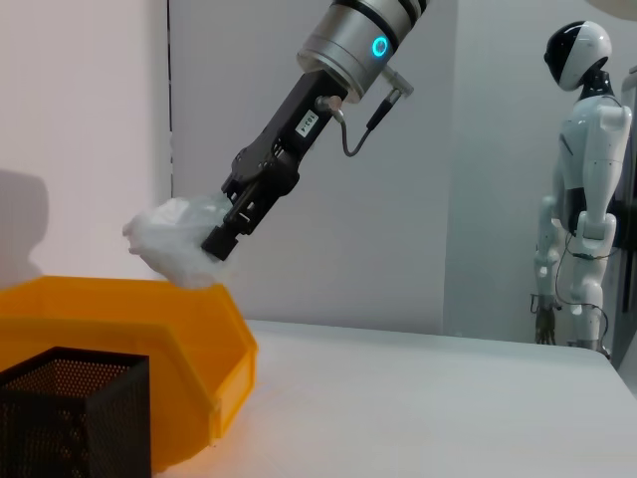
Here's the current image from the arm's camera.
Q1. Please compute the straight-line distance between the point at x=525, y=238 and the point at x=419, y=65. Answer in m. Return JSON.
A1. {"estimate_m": 1.96}

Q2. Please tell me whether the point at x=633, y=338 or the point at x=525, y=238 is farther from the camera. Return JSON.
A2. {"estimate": "point at x=525, y=238"}

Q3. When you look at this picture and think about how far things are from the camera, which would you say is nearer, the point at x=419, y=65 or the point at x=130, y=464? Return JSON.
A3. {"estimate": "point at x=130, y=464"}

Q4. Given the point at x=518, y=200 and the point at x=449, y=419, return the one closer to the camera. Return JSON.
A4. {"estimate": "point at x=449, y=419"}

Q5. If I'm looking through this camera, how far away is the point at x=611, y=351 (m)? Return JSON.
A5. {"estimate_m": 2.01}

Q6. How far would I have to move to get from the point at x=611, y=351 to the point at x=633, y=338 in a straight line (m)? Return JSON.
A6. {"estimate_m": 0.08}

